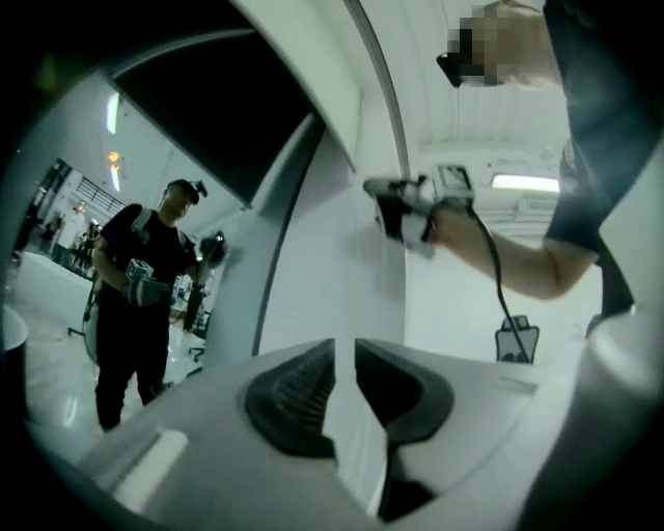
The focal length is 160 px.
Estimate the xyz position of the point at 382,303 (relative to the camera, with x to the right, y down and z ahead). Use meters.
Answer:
(0.082, 0.071, 0.275)

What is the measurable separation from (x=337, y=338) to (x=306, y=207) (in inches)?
15.13

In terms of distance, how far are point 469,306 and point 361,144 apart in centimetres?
184.8

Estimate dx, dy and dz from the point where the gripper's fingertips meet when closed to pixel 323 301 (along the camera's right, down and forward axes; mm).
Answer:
(-38, 25, 215)

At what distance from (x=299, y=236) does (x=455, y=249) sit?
37.2 centimetres

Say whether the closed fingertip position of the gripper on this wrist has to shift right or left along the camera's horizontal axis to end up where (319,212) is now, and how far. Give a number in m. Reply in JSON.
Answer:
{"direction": "left", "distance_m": 0.061}

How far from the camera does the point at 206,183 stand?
6.682ft

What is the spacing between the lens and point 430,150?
4.025ft

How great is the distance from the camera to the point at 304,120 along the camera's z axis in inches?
36.59

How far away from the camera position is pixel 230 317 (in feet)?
1.458

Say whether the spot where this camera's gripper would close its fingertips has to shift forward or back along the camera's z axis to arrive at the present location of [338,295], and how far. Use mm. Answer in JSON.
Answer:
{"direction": "forward", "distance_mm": 206}

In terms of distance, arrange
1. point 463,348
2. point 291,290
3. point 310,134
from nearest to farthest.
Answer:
point 291,290 < point 310,134 < point 463,348

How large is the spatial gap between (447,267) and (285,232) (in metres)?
1.851

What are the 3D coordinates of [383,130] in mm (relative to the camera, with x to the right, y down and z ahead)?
(178, -523, 485)

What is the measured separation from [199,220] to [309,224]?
444.3 cm

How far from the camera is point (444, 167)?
0.189 m

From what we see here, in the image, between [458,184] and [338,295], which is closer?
[458,184]

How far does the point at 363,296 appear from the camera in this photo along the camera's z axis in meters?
0.293

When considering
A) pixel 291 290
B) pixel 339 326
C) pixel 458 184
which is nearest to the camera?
pixel 458 184

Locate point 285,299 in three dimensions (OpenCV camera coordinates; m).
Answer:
(-0.127, 0.086, 0.370)

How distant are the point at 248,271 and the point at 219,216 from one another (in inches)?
142.50

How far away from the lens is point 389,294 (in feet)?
0.903

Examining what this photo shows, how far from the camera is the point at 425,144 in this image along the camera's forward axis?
1256mm

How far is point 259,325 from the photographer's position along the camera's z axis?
0.375 metres

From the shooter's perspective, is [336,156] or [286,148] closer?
[336,156]

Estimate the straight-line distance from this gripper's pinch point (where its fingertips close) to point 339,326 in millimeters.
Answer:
191

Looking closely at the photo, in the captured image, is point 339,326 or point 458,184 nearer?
point 458,184
